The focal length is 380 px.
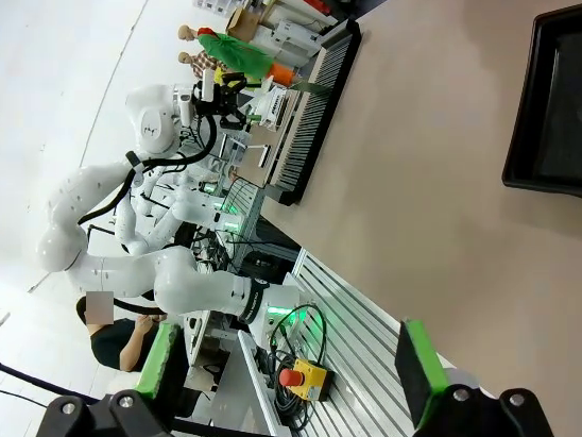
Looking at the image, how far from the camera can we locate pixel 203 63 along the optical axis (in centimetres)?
461.9

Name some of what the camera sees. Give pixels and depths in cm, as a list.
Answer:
- black shallow rectangular tray [565, 97]: 27.3 cm

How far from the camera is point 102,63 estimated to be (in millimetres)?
4424

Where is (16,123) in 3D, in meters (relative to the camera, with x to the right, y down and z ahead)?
(-3.785, -1.320, 4.213)

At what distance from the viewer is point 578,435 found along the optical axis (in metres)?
0.181

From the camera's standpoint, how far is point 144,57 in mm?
4585

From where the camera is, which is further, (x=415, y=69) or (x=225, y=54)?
(x=225, y=54)

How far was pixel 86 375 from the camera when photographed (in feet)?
10.121

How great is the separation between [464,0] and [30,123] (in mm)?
5499

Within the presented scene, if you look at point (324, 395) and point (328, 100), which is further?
point (328, 100)

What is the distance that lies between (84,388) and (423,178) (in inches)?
139.88

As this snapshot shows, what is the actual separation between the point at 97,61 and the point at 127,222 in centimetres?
371.5

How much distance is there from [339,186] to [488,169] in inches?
14.35

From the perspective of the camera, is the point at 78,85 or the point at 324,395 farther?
the point at 78,85

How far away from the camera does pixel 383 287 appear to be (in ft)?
1.578

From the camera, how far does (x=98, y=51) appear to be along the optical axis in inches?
171.85

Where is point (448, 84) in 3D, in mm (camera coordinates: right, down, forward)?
(219, -184, 476)

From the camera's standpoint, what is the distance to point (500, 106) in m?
0.369
